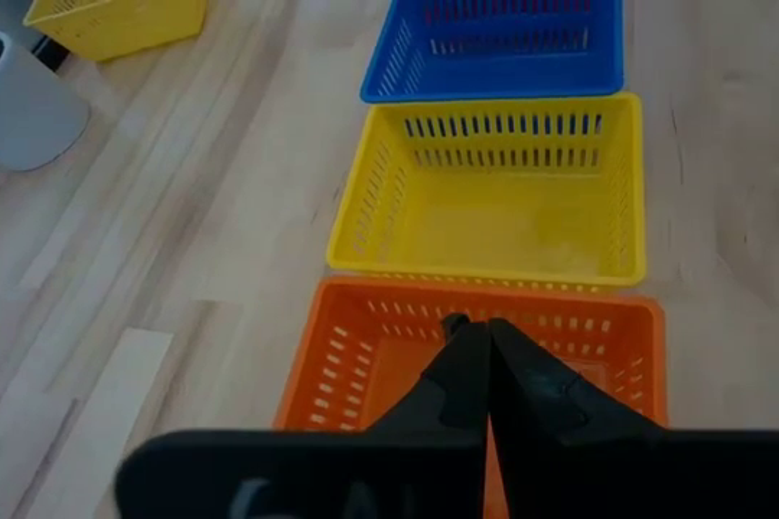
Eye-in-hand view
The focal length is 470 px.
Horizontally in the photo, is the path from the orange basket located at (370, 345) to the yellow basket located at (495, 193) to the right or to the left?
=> right
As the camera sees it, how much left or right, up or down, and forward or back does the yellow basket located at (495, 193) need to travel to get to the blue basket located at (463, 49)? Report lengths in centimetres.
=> left by 1.9 cm / up by 12.0 cm / forward by 5.4 cm
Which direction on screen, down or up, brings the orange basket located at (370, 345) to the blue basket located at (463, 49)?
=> up
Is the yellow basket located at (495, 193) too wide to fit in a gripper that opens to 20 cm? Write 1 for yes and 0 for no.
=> 0
